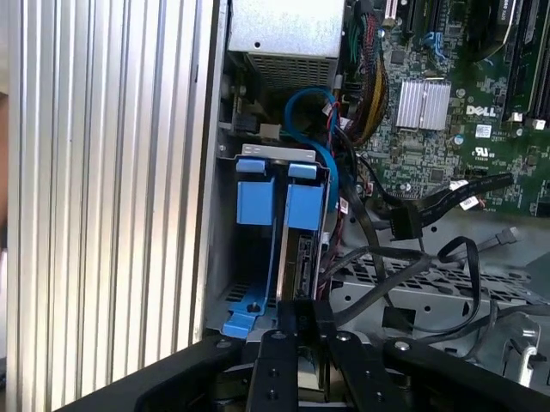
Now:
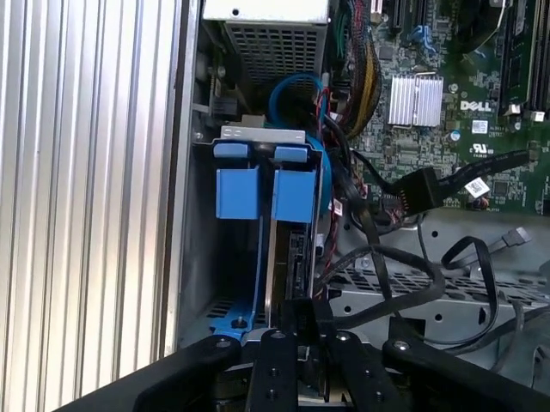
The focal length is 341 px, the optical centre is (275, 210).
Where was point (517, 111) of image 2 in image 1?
[519, 119]
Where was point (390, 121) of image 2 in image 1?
[398, 123]
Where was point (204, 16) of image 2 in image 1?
[230, 48]
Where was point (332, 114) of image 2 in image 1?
[342, 121]
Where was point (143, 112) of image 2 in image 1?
[166, 106]
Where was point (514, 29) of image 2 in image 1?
[524, 37]
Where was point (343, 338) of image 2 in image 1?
on the gripper
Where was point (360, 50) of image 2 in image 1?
[370, 66]
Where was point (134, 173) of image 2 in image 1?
[158, 163]
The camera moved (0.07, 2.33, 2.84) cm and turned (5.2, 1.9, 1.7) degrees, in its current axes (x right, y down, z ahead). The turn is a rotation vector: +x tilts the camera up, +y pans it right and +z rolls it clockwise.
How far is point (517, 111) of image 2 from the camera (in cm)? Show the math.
Same point in image 1: (519, 119)
Lens distortion: small
Without the rotation = (519, 119) rotated by (-5.2, -1.9, -1.7) degrees = (495, 146)
Parallax in y = 146 - 111 = 35 px
Pixels from centre = 146 - 210 = -64 px
Depth = (focal length * move down - pixels from centre * move ahead) / parallax = (341 * 2.33 - (-64) * 2.84) / 35 = (794.53 - (-181.76)) / 35 = 976.29 / 35 = 27.9 cm
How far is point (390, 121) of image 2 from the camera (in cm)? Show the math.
Same point in image 1: (398, 123)
Lens distortion: small
Without the rotation = (398, 123) rotated by (-5.2, -1.9, -1.7) degrees = (381, 153)
Parallax in y = 153 - 121 = 32 px
Pixels from centre = 153 - 210 = -57 px
Depth = (focal length * move down - pixels from centre * move ahead) / parallax = (341 * 2.33 - (-57) * 2.84) / 32 = (794.53 - (-161.88)) / 32 = 956.41 / 32 = 29.9 cm
